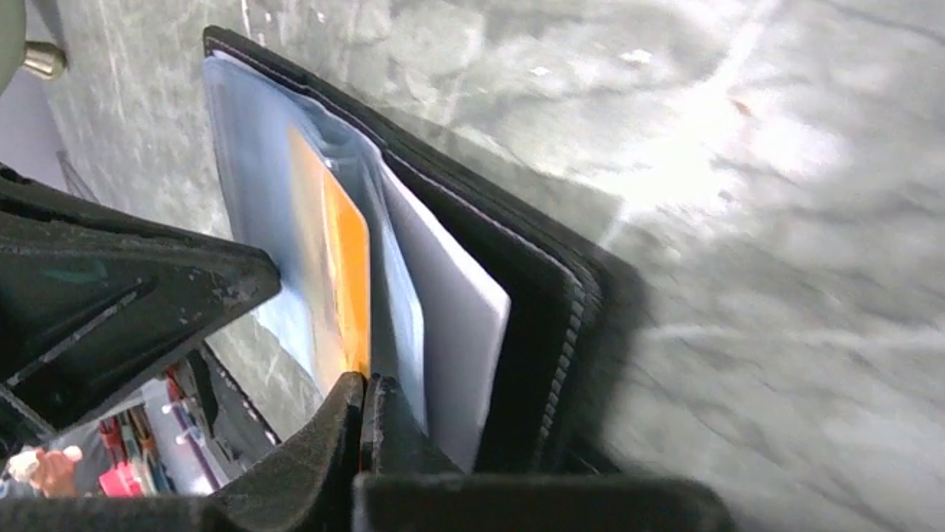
<question>Is the card holder at 530,251 positioned less than 2.5 centimetres from the arm's fingertips? (Y/N)</question>
<answer>N</answer>
